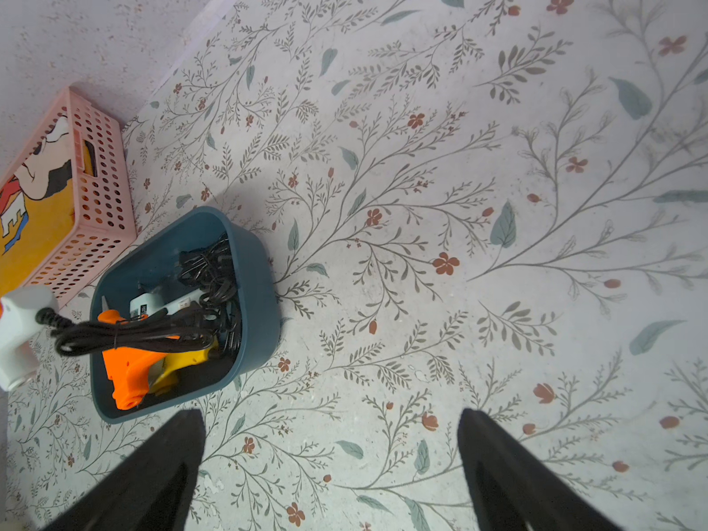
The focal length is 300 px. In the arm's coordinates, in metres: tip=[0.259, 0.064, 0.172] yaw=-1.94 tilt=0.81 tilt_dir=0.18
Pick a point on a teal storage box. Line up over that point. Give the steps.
Teal storage box: pixel (149, 268)
Spot straight below the gripper: (432, 366)
Gap right in the picture ≈ -0.324 m
Gap up in the picture ≈ 0.092 m
Picture right, in the arm's axes = (cos(yaw), sin(yaw)) = (cos(-1.94), sin(-1.94)) = (-0.361, -0.933)
Picture up, in the arm's axes = (-sin(yaw), cos(yaw)) = (0.933, -0.361)
Move = gap right · picture right + gap up · picture up = -0.324 · (-0.361, -0.933) + 0.092 · (0.933, -0.361) = (0.203, 0.269) m
Goal = tip + move = (0.259, 0.064) + (0.203, 0.269) = (0.462, 0.333) m
Distance to move = √(0.203² + 0.269²) = 0.337 m
Lined up before the move (within 0.02 m)? 0.337 ≥ 0.02, so no
